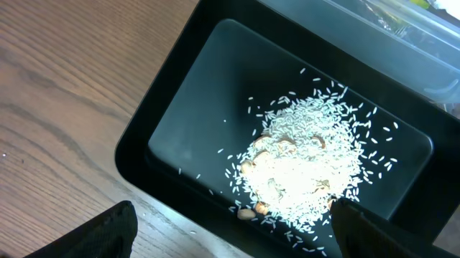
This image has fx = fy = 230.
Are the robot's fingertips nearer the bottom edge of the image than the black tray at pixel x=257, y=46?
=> Yes
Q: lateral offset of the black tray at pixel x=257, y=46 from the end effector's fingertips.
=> Right by 1 inch
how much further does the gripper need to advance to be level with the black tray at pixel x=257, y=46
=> 7 inches
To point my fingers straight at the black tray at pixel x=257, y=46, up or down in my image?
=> Up
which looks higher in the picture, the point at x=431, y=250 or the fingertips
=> The fingertips
